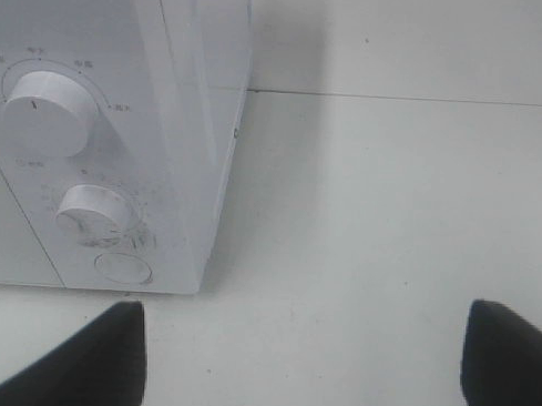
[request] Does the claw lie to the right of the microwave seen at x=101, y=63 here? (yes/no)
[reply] yes
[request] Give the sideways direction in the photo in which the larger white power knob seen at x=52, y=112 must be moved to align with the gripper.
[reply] right
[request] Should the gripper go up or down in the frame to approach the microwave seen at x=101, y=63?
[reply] up
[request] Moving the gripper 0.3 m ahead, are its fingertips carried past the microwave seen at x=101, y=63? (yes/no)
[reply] yes
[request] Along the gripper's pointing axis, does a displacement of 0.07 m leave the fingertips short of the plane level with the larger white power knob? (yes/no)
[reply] yes
